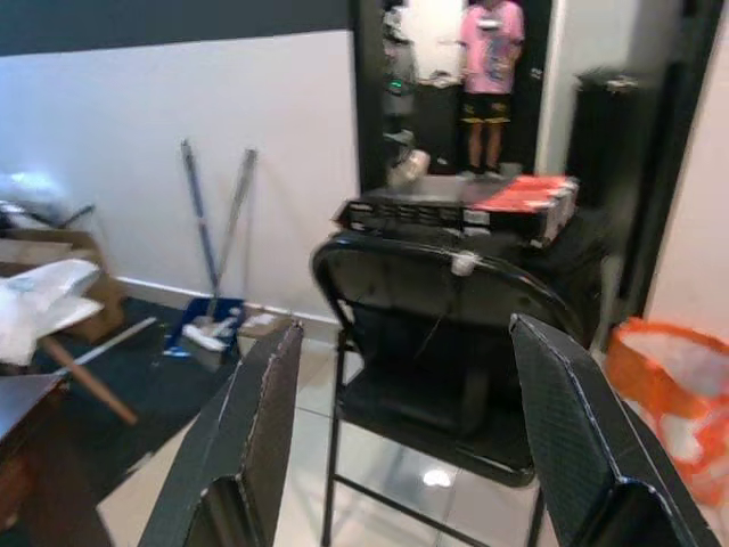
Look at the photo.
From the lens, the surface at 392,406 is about 83 cm away.
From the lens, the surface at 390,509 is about 103 cm away.
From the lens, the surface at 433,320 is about 74 cm away.
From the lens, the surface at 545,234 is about 68 cm away.
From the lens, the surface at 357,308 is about 82 cm away.
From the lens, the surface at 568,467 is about 8 cm away.
